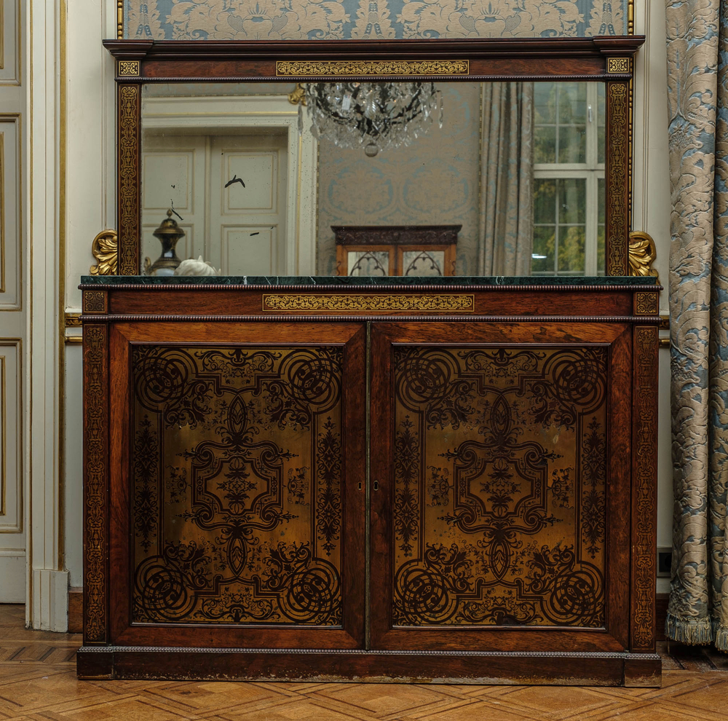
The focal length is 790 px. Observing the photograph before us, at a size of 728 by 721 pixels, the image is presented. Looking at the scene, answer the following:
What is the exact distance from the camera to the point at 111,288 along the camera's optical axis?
237 cm

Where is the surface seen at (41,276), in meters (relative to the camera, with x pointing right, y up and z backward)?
(-1.19, 0.31, -2.92)

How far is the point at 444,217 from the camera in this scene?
275 cm

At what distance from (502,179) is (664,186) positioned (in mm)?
618

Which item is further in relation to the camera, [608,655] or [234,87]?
[234,87]

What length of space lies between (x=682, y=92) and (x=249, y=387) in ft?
5.85

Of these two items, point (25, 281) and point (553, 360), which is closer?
point (553, 360)

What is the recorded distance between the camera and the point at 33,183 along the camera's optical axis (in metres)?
2.91

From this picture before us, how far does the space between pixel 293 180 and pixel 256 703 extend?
5.53ft

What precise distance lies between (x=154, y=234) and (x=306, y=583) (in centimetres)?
135

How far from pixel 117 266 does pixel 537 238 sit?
1506 mm

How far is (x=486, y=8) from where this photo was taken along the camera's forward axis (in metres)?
2.87

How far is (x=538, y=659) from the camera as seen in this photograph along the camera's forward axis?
2.36m

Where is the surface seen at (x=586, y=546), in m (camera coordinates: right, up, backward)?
(0.66, -0.55, -2.35)

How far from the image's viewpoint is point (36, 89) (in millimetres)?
2891

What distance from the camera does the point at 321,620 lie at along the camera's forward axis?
2.38 m

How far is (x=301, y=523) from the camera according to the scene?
2377 millimetres

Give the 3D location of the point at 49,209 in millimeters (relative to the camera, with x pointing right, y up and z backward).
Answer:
(-1161, 557, -2906)

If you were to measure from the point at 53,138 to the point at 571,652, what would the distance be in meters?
2.50

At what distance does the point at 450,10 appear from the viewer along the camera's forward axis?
113 inches

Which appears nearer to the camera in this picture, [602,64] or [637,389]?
[637,389]
